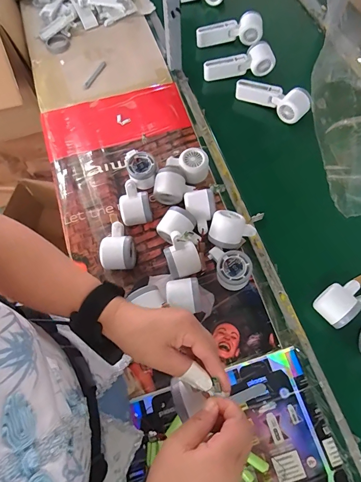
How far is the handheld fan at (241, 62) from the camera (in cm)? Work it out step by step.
Edges: (204, 79), (273, 54)
Physical size ≈ 17.9 cm
Apparent size = √((273 − 204)² + (79 − 54)²) = 73 px
Focal length ≈ 320 px
Depth = focal length × physical size ÷ apparent size = 320 × 17.9 ÷ 73 = 78.5 cm
